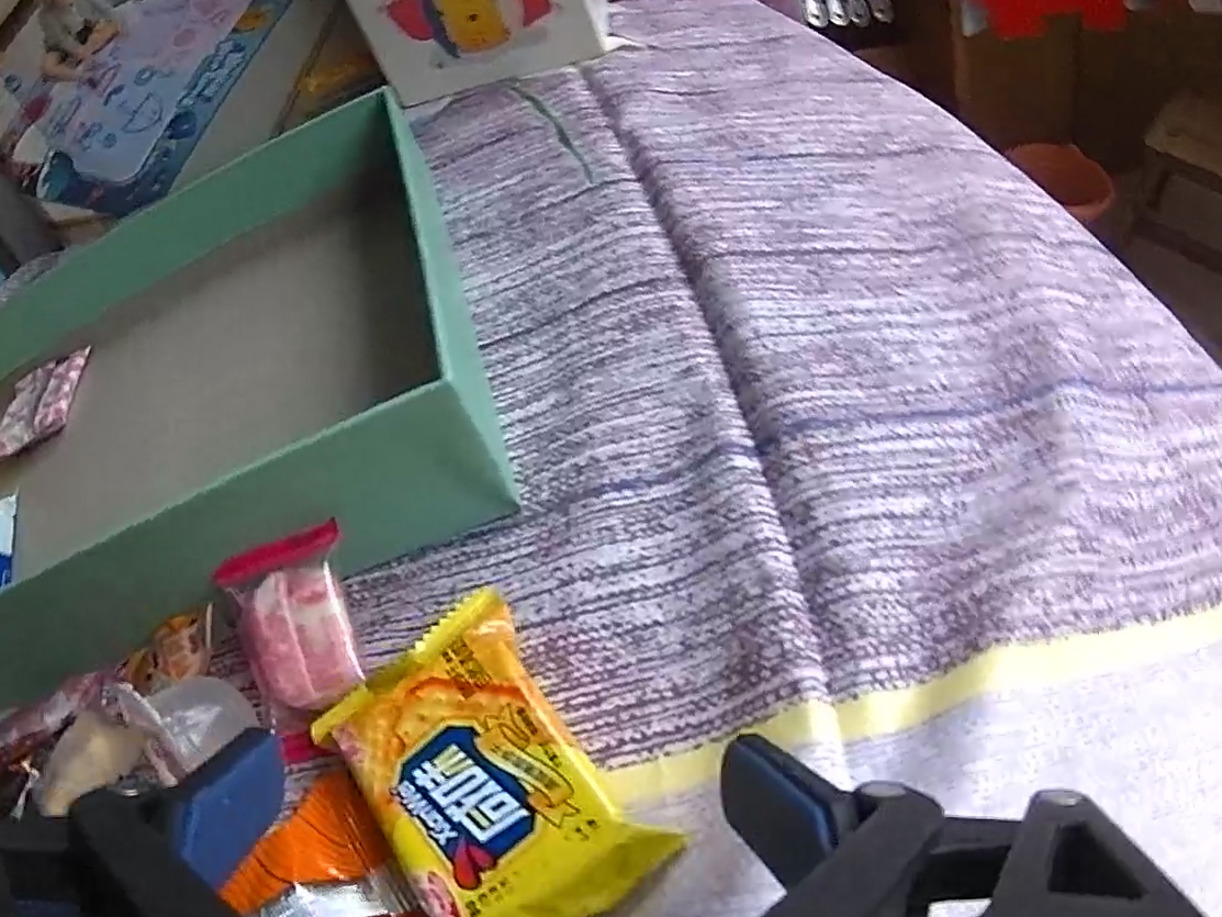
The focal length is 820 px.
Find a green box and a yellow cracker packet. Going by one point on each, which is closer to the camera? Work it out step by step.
Green box: at (287, 369), depth ~ 33.1 cm
Yellow cracker packet: at (512, 840), depth ~ 17.0 cm
Compare the depths: 17.0 < 33.1
Closer: yellow cracker packet
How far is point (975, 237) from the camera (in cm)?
26.2
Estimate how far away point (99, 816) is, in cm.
8.1
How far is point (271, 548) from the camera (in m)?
0.235
